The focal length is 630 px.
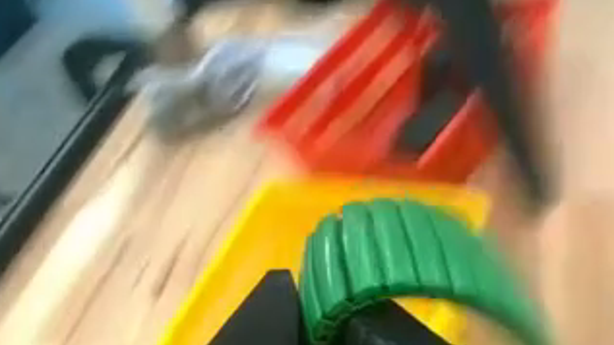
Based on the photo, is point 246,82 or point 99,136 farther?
point 99,136

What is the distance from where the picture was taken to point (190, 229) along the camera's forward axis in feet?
1.330

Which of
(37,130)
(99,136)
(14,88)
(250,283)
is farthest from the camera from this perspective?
(14,88)

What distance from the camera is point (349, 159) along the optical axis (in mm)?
320

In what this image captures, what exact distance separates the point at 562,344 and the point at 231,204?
217mm

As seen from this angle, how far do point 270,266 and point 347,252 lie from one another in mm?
229

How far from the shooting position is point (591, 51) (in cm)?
40.6

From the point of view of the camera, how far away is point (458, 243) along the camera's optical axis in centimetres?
9.9

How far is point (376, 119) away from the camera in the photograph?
42.1cm

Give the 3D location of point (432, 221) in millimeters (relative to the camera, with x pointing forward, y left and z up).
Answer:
(102, -20, -8)

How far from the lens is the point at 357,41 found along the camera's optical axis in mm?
408

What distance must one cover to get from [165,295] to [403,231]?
29.4cm

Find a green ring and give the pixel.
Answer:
(407, 270)

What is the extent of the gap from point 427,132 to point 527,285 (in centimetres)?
8.6

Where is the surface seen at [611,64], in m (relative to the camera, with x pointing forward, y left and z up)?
(0.391, -0.181, 0.064)

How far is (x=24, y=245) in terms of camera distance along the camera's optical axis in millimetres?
455

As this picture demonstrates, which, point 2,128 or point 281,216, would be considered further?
point 2,128

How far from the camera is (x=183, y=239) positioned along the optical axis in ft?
1.315
